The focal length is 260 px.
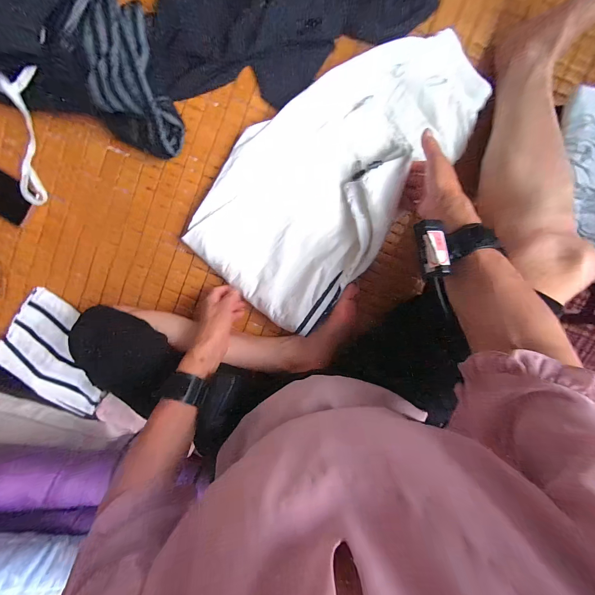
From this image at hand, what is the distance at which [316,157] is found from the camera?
462mm

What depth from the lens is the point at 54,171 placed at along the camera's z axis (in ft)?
1.581

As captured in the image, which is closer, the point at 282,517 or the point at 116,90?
the point at 282,517

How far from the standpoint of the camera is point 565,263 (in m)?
0.285

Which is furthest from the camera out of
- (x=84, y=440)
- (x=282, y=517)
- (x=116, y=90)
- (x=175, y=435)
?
(x=84, y=440)

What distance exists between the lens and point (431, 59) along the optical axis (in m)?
0.426

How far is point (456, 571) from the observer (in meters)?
0.138

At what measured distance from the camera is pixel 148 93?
1.296 ft

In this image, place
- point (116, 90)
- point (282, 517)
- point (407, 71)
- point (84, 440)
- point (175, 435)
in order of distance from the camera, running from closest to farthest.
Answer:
1. point (282, 517)
2. point (175, 435)
3. point (116, 90)
4. point (407, 71)
5. point (84, 440)

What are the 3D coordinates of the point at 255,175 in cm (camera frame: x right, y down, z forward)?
(-7.3, -20.9, 45.0)

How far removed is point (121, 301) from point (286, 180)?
39.0 centimetres

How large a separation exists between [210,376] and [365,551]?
0.895ft

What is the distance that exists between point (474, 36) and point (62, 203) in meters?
0.794

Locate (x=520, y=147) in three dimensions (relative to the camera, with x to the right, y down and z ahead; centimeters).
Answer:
(31.0, -20.8, 36.4)

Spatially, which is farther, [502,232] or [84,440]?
[84,440]

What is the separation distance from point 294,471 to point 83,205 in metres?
0.580

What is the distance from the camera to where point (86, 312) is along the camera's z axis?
0.418 meters

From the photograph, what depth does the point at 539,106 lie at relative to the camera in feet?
1.220

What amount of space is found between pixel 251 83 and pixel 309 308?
406mm

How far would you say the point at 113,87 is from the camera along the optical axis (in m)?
0.379

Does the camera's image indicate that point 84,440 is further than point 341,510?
Yes

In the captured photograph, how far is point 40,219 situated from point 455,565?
71.4cm

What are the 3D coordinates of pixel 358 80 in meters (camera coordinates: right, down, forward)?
(0.101, -0.358, 0.432)
